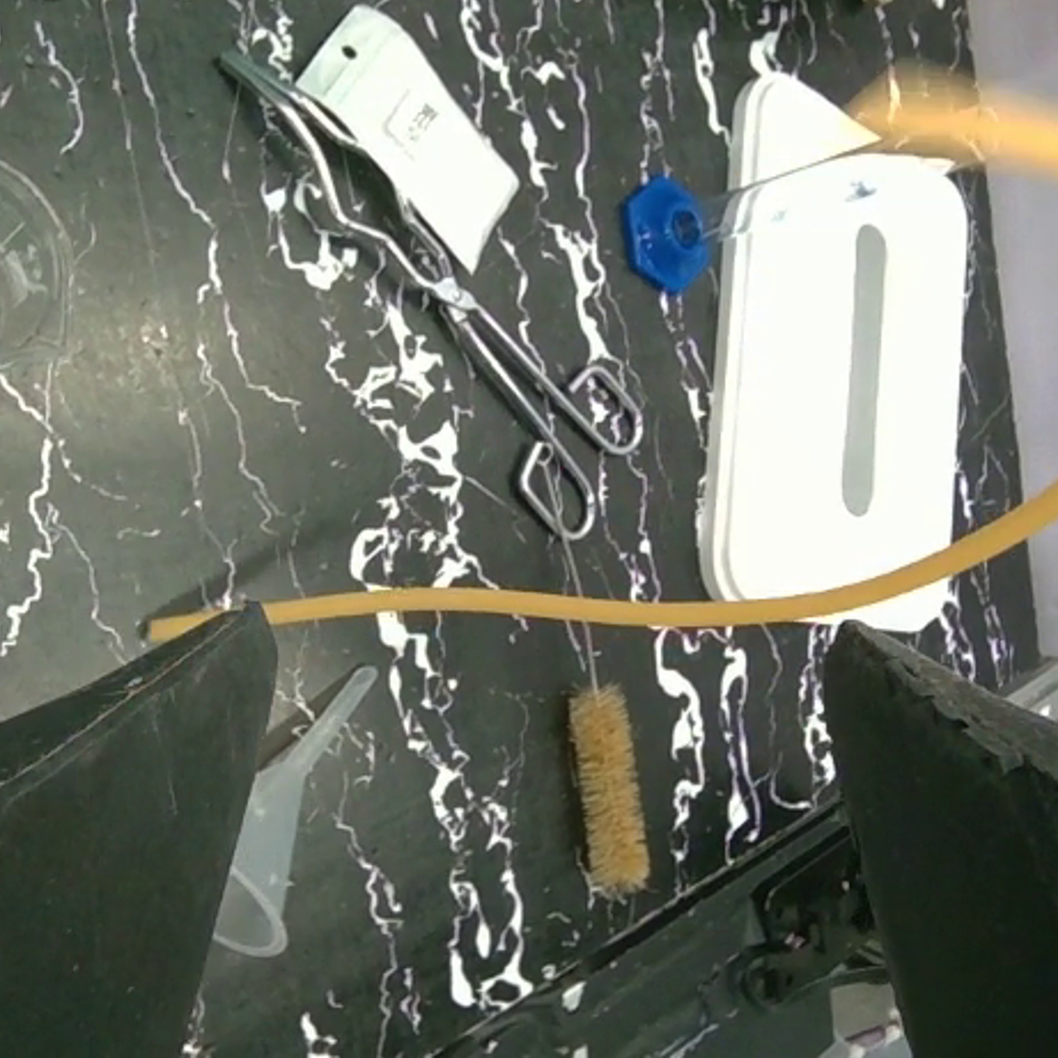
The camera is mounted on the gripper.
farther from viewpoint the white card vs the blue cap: blue cap
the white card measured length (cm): 9.4
